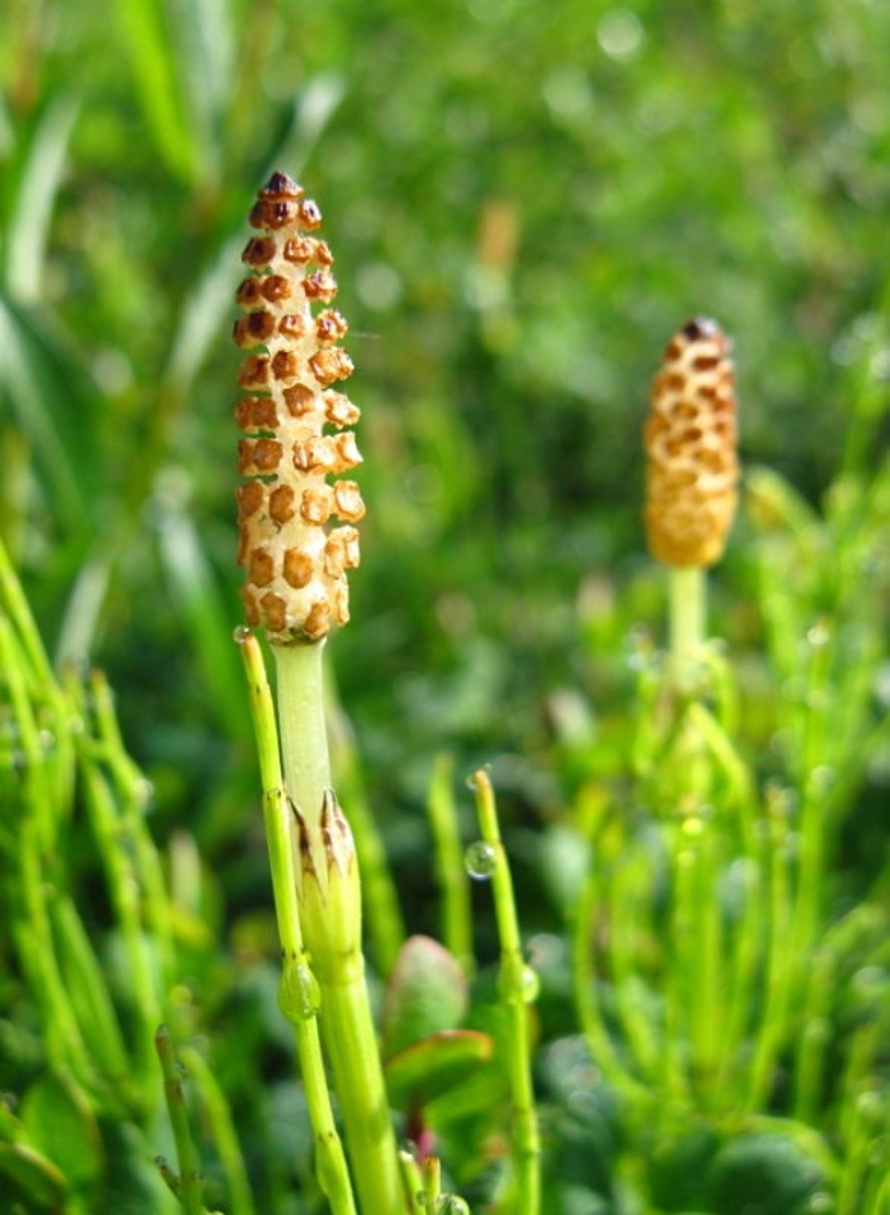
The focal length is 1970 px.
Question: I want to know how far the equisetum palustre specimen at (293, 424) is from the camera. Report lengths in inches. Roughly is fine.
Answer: Estimated at 5 inches.

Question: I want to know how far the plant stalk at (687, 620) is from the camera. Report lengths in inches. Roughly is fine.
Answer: Estimated at 7 inches.

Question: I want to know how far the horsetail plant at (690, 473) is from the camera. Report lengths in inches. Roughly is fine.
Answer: Estimated at 7 inches.

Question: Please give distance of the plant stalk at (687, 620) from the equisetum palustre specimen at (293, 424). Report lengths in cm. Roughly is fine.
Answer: Estimated: 6 centimetres.

